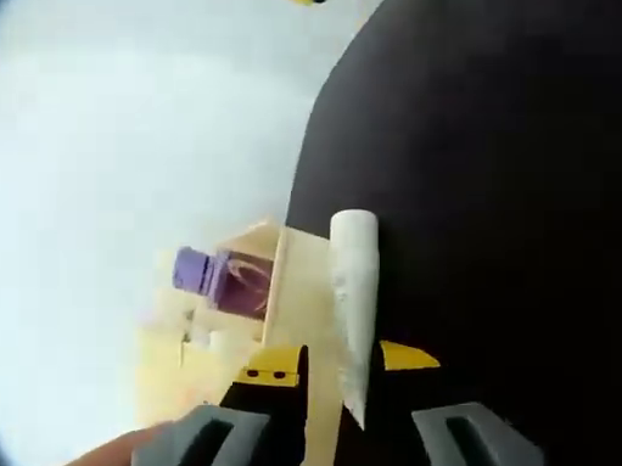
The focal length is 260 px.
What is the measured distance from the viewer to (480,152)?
8.9 cm

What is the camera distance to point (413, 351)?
0.294 feet

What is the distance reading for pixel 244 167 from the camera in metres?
0.386

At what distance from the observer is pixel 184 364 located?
0.203m

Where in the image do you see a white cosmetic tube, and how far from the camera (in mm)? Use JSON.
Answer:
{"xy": [354, 291], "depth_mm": 124}

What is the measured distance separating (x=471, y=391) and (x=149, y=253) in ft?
1.168

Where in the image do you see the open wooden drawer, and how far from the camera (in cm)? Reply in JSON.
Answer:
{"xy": [293, 303], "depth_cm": 13.9}

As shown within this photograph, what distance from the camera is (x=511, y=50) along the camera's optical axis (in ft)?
0.232

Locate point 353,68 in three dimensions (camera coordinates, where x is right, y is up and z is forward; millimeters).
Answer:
(52, 219, 290)

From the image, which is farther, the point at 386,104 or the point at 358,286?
the point at 386,104

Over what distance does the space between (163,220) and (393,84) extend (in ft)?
1.045

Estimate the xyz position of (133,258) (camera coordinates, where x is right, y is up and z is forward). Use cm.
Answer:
(-23.7, -3.4, 28.2)

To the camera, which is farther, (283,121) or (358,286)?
(283,121)

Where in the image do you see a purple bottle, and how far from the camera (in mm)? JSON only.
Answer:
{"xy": [227, 278], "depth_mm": 149}

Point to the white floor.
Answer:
[99,157]

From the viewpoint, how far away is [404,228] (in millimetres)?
129

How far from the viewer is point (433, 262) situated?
0.104 m

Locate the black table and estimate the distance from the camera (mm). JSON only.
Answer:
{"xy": [525, 181], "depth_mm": 66}

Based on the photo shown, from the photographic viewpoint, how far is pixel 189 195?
0.338 metres

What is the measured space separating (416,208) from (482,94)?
0.229ft

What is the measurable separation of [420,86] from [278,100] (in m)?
0.365

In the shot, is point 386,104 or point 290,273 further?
point 386,104
